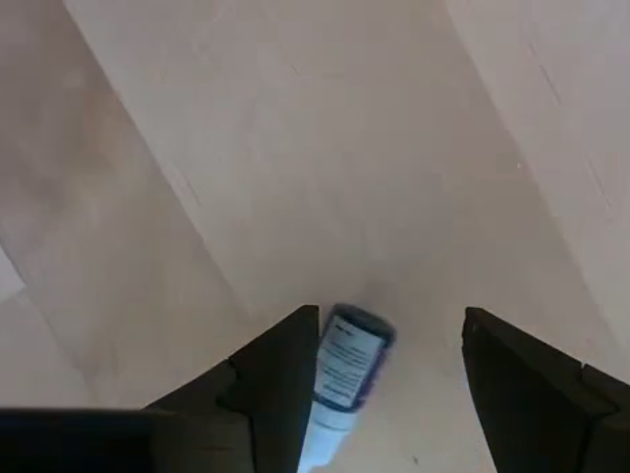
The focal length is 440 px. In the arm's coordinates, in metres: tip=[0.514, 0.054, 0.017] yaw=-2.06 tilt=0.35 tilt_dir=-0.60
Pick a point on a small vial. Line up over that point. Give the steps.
Small vial: at (342, 369)
Spot straight below the gripper: (379, 312)
Offset right in the picture ~ -0.011 m
Offset up in the picture ~ -0.014 m
Picture right, in the arm's axes = (cos(yaw), sin(yaw)) = (cos(-2.06), sin(-2.06)) = (-0.470, -0.883)
Picture up, in the arm's axes = (-sin(yaw), cos(yaw)) = (0.883, -0.470)
Move = offset right * picture right + offset up * picture up = -0.011 * (-0.470, -0.883) + (-0.014) * (0.883, -0.470) = (-0.007, 0.016) m
Target = tip + move = (0.514, 0.054) + (-0.007, 0.016) = (0.507, 0.070) m
Distance to move = sqrt((-0.007)**2 + 0.016**2) = 0.017 m
Lined up before moving (within 0.02 m)? 0.017 < 0.02, so yes
